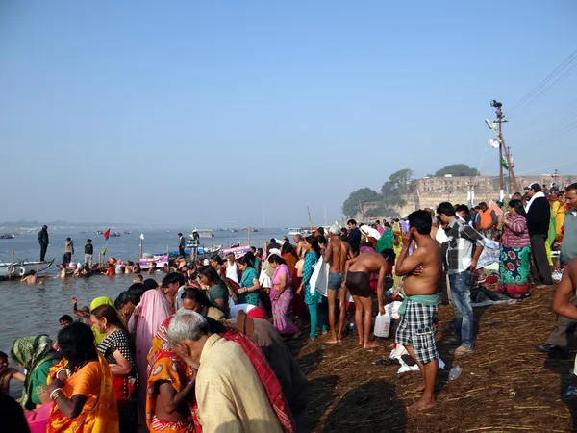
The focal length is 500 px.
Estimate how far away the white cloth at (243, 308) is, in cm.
568.0
